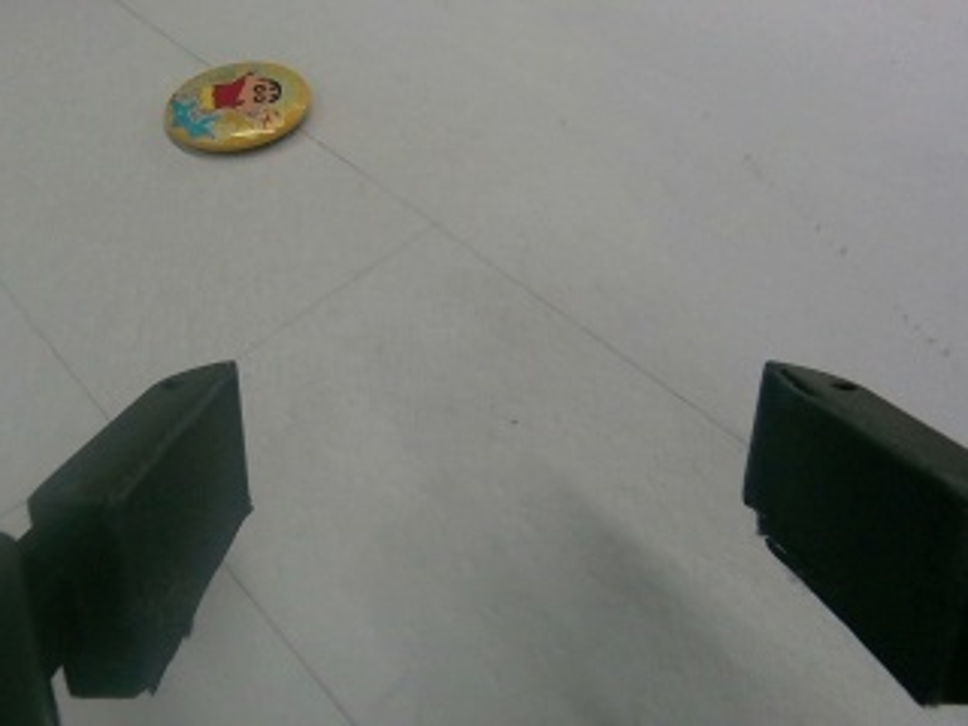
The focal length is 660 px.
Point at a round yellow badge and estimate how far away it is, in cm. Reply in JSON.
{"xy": [240, 104], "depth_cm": 19.6}
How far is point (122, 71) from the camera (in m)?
0.22
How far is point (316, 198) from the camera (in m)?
0.18
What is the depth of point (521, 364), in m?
0.15
